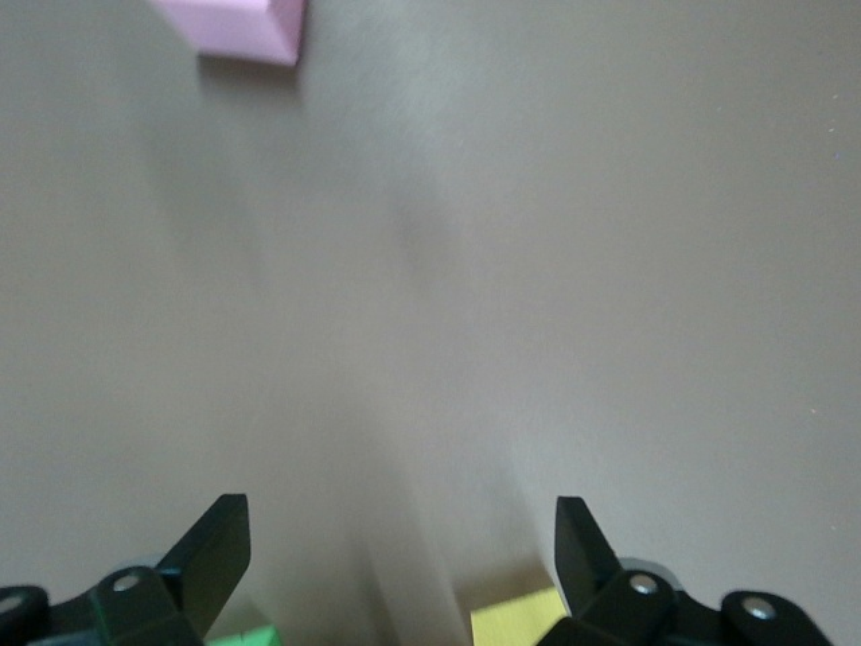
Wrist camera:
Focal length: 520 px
- My fingers need to get to the yellow block seen at <518, 622>. Left or right, up or down, forward or back, by how much each? Tell me briefly.
- The fingertips need to go 6.3cm right, 13.5cm down and 14.9cm forward.
- Left/right offset of the purple block seen at <258, 30> with respect to the end effector? Tell me briefly.
- 8.6cm left to line up with the purple block seen at <258, 30>.
- Along the approach direction, how far is the purple block seen at <258, 30> past the fingertips? Tell me briefly.
- Around 13.9cm forward.
- in the cam frame, jaws up or down toward the purple block seen at <258, 30>
Tell me briefly.
- The answer is up.
